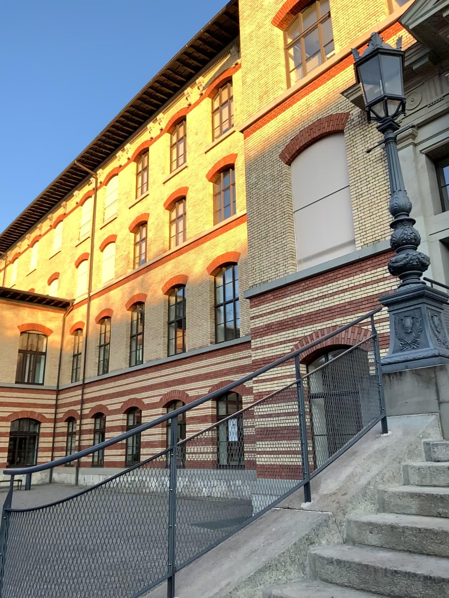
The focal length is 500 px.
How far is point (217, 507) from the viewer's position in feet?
9.48

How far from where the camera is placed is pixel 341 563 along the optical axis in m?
2.62

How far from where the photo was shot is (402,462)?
3531 mm

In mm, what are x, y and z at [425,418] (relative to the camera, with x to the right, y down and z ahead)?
(1642, 1021, 4051)

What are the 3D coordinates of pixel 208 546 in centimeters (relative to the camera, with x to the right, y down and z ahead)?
(-9, 150, 293)

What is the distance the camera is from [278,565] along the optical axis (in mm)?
2744

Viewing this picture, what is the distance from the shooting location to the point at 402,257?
4898 mm

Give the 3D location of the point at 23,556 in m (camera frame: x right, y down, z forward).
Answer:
(-1.08, 1.42, 2.68)

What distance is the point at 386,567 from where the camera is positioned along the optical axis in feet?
8.12

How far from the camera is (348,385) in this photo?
374cm

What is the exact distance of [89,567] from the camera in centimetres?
261

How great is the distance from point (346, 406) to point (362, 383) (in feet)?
1.12

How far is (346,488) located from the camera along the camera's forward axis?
3.26 m

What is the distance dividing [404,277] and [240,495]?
285cm
